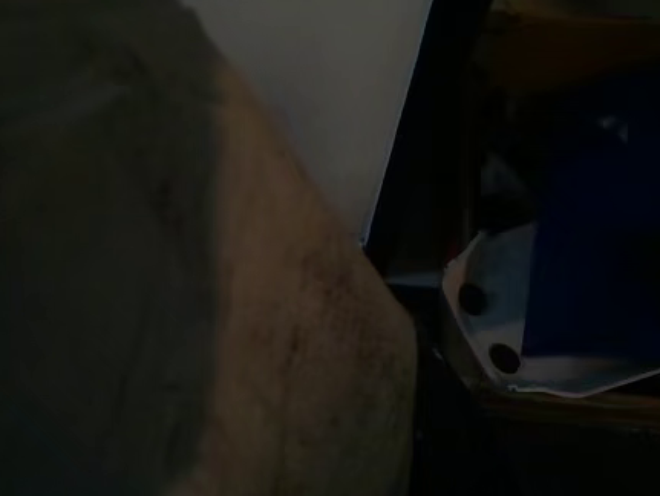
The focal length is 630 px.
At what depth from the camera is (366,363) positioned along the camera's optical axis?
0.212 ft

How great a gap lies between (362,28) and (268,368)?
0.295 m

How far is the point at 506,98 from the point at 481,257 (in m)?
0.238

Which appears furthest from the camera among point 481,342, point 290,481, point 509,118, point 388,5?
point 509,118

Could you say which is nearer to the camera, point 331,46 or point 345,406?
point 345,406

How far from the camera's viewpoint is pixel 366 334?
65mm

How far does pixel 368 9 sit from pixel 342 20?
0.015 m

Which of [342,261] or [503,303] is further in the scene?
[503,303]

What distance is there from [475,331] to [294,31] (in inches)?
9.83

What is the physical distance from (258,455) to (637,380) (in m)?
0.487

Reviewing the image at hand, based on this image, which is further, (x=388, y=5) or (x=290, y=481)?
(x=388, y=5)

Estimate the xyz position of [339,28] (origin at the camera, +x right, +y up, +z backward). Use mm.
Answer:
(4, 115, -329)

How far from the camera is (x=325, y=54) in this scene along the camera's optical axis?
0.346 m

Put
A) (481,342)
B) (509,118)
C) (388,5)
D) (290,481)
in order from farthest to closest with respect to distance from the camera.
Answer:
(509,118) → (481,342) → (388,5) → (290,481)

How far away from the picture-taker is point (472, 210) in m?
0.512

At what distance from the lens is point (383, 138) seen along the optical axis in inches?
16.07

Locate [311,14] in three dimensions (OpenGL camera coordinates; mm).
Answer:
(-10, 120, -322)

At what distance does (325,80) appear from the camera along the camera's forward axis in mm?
364

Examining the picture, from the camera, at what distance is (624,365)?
0.468 m

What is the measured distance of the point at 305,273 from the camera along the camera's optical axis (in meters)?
0.066

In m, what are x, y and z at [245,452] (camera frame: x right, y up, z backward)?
(-0.008, -0.021, -0.061)

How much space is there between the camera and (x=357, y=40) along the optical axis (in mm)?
336

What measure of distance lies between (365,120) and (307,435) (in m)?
0.347
